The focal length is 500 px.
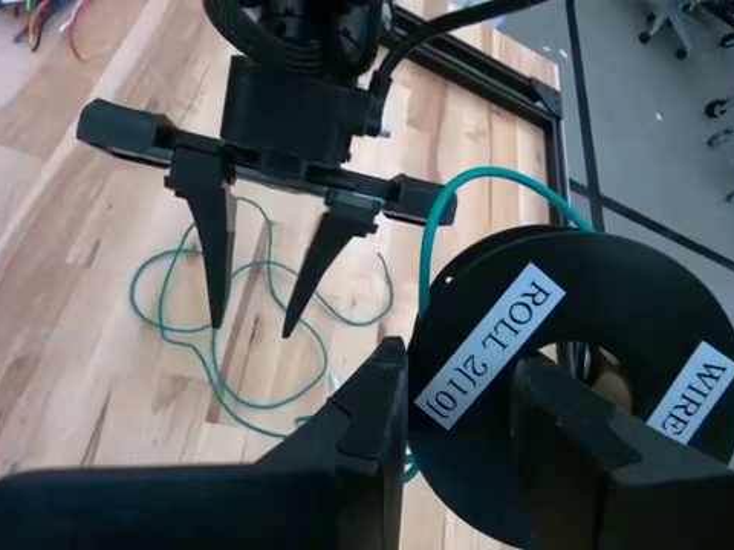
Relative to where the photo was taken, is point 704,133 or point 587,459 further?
point 704,133

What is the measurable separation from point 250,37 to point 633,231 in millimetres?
2252

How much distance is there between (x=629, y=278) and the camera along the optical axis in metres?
0.10

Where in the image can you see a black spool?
(577, 367)

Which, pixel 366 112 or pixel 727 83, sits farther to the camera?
pixel 727 83

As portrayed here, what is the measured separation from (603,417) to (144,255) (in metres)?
0.42

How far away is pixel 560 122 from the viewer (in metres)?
0.74

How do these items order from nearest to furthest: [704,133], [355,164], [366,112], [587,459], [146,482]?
[146,482] < [587,459] < [366,112] < [355,164] < [704,133]

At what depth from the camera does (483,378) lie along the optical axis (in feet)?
0.33

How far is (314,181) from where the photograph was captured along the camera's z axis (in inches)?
10.22

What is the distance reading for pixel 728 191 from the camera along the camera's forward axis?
8.655 feet

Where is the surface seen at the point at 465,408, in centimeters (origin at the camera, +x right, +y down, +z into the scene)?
(2.1, 2.8, 10.3)

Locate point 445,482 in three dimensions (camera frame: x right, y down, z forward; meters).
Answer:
(0.017, 0.045, 0.106)

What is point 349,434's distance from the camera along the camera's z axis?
65mm

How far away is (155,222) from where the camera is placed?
0.44m

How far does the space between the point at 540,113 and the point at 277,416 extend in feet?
1.93

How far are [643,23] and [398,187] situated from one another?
3765mm

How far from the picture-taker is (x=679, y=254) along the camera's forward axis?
85.26 inches
